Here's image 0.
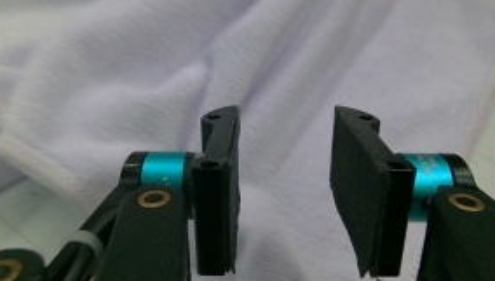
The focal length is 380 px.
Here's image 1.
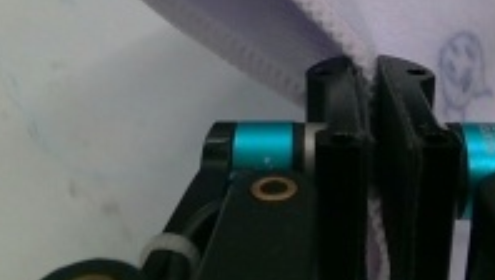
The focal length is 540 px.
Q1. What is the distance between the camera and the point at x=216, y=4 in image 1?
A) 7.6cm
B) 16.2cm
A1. B)

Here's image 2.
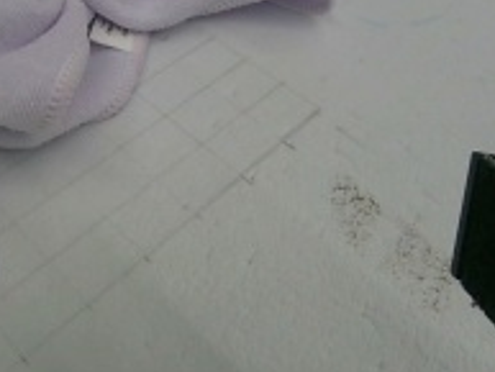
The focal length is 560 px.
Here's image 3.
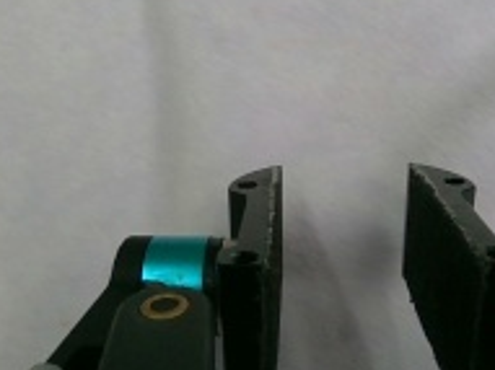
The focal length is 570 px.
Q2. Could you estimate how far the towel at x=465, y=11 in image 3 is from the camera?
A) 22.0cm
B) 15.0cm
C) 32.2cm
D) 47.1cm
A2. B)

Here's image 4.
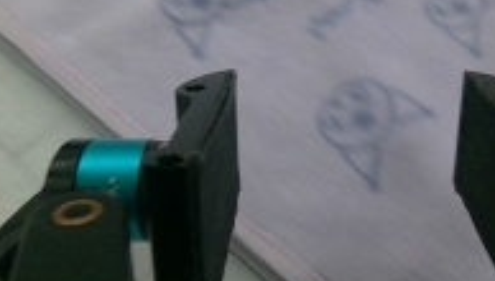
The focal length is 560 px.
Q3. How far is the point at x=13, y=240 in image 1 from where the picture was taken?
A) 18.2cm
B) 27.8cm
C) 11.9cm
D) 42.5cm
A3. A)

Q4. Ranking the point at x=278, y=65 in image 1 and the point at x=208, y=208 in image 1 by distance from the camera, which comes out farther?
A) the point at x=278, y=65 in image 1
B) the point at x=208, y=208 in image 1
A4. A)

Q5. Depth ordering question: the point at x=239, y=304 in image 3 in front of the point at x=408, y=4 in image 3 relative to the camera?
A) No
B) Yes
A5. B)

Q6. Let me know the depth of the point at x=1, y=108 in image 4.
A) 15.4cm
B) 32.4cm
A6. A)

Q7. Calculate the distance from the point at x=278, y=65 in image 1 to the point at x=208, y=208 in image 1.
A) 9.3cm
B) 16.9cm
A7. A)

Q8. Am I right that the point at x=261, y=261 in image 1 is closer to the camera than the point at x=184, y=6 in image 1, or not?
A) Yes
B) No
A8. A)

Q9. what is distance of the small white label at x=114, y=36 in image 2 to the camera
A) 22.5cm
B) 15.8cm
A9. A)

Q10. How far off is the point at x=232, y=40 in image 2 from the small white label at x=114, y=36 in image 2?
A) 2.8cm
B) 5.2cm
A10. B)

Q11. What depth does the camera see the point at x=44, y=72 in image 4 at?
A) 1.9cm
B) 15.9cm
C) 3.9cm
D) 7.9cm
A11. B)

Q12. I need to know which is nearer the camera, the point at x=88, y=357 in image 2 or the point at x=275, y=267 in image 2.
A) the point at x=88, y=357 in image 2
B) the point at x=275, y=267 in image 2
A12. A)

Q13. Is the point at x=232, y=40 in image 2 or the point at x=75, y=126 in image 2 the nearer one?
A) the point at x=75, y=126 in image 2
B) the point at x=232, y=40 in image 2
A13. A)

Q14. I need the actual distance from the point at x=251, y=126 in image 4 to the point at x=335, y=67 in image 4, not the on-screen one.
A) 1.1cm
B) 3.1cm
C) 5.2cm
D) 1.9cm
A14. B)

